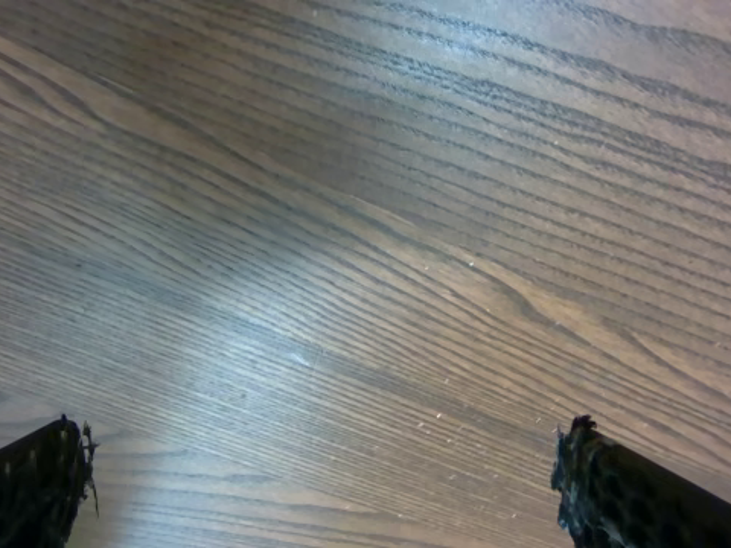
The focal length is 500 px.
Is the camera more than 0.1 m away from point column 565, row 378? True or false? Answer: true
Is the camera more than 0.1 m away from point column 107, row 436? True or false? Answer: true
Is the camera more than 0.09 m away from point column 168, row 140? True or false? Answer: true
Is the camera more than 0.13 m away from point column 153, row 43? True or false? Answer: true
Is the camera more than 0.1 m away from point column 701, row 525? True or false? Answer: false
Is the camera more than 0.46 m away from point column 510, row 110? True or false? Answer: false
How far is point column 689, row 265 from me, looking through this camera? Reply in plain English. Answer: It's about 0.229 m away.
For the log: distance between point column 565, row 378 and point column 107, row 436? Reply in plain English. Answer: Around 0.236 m, point to point.
